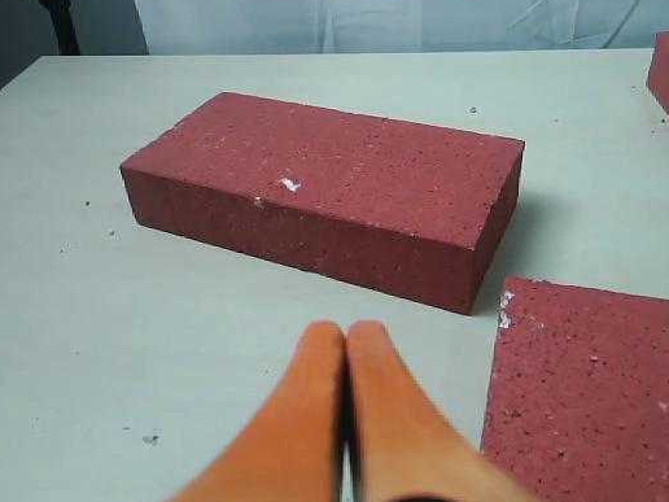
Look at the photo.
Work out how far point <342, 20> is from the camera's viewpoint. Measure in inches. 26.8 in
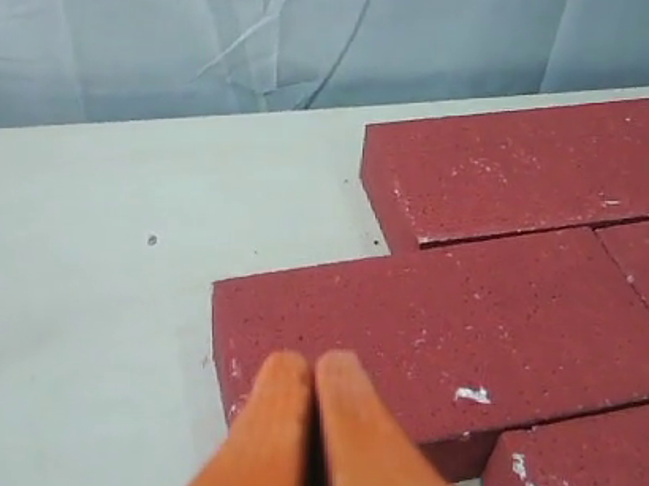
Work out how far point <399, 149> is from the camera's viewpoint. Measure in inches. 20.9 in
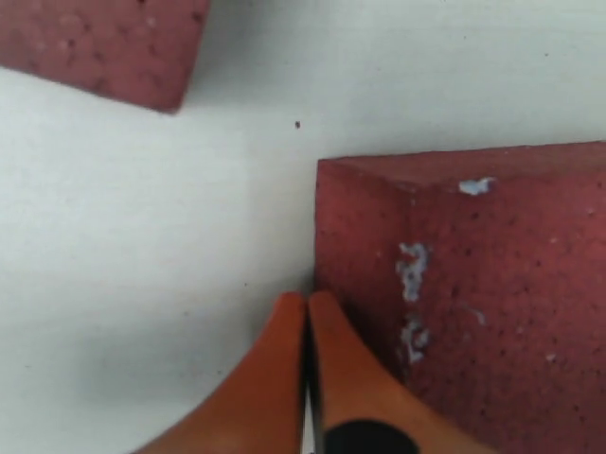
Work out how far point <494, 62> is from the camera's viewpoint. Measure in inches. 5.9 in
